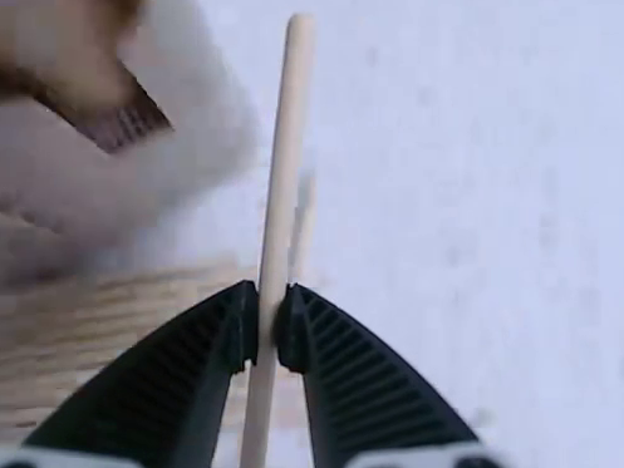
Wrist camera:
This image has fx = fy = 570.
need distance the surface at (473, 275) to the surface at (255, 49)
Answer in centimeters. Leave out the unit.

13.1

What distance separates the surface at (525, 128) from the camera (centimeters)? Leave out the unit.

23.2

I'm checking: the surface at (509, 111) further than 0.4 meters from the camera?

Nope

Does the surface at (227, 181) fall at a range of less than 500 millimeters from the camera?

Yep

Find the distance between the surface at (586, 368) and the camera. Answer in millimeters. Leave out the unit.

219

